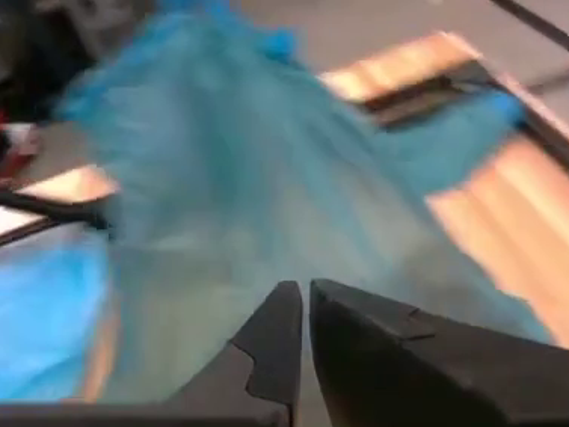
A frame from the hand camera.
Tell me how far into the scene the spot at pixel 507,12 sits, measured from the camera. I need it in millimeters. 2165 millimeters
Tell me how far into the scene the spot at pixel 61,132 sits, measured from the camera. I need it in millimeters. 2303 millimeters
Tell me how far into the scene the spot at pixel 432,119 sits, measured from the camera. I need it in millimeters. 606 millimeters
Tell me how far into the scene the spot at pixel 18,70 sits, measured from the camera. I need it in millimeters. 2337 millimeters
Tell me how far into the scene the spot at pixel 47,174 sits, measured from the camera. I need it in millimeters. 2102 millimeters
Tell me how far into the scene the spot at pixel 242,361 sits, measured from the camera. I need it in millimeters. 69 millimeters
